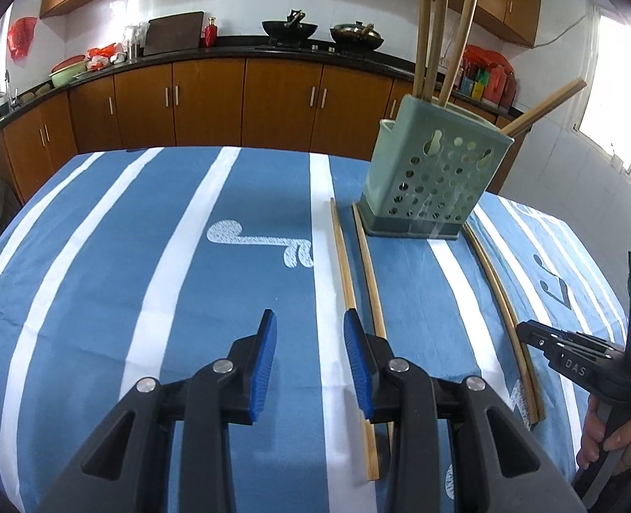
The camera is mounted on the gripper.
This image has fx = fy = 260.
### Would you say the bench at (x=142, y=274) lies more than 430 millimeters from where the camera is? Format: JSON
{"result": false}

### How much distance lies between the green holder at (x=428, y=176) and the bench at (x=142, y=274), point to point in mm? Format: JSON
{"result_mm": 262}

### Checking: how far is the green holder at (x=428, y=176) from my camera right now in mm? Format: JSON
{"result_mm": 214}

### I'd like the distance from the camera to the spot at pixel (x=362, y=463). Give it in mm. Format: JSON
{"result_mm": 113}

